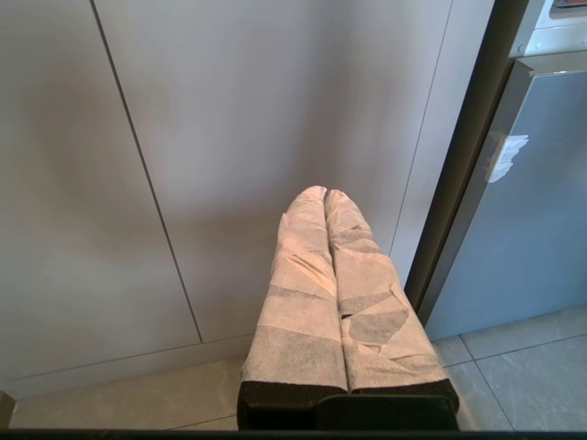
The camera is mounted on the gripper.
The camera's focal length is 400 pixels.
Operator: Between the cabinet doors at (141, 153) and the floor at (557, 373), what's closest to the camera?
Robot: That's the cabinet doors.
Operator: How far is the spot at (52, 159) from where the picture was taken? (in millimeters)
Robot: It's 563 mm away.
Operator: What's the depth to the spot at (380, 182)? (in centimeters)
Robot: The spot at (380, 182) sits about 76.3 cm away.
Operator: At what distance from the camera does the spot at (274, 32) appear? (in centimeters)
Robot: I'd say 52.1 cm.
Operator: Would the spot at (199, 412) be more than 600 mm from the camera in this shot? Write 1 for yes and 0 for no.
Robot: 1
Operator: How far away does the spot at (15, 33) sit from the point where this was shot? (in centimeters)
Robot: Its depth is about 44.9 cm.
